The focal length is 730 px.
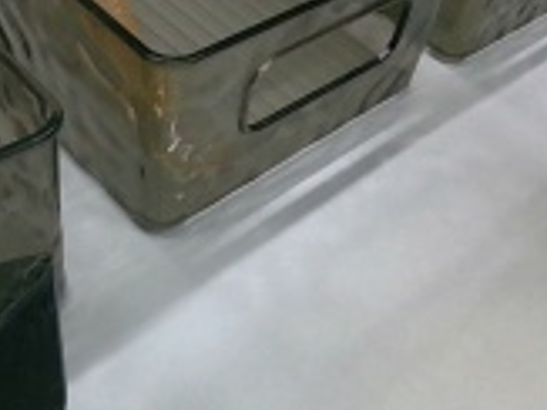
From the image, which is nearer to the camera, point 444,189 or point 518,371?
point 518,371

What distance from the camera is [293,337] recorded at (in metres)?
0.237

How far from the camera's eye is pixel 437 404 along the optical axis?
22.8cm

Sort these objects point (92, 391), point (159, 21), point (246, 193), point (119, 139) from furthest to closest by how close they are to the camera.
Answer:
point (159, 21) → point (246, 193) → point (119, 139) → point (92, 391)

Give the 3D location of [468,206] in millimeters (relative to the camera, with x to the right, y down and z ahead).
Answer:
(77, 1, 289)

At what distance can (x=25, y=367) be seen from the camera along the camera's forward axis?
0.084 metres

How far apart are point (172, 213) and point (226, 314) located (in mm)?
40

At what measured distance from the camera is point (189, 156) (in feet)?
0.762

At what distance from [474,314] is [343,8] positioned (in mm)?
114

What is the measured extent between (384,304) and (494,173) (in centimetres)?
8.9

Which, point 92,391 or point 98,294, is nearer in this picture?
point 92,391

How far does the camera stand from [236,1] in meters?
0.351

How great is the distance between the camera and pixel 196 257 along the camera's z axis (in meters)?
0.252

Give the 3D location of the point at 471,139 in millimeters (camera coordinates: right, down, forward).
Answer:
(86, -28, 316)

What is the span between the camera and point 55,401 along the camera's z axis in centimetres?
9.3

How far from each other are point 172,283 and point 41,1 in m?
0.098

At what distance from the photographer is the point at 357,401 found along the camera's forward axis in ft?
0.738

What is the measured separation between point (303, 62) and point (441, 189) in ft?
0.280

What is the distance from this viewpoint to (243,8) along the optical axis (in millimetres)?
349

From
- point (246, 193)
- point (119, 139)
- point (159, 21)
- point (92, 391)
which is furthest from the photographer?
point (159, 21)

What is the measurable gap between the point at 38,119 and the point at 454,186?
17.2 cm

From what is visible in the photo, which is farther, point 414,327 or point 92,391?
point 414,327

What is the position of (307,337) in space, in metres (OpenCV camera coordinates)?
(0.011, 0.044, 0.238)
